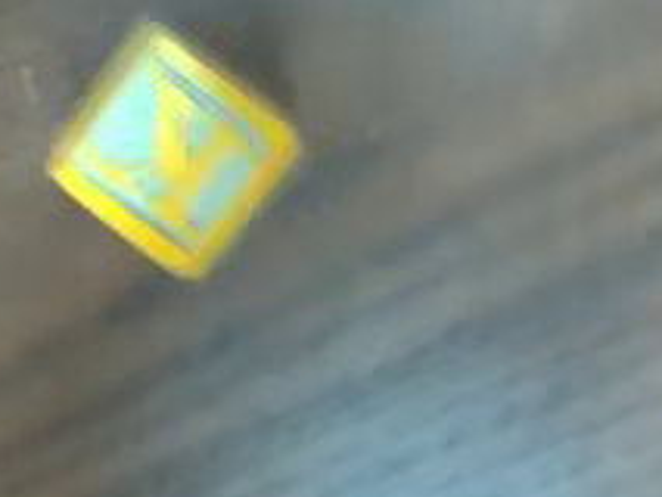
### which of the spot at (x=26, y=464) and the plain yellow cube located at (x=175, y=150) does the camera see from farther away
spot at (x=26, y=464)

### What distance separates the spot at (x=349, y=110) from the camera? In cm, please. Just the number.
19

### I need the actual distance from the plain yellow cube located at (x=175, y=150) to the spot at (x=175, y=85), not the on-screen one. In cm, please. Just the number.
1

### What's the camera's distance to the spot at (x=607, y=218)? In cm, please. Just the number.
19

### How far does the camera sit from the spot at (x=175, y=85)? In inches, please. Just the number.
6

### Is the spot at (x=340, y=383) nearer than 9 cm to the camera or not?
No.

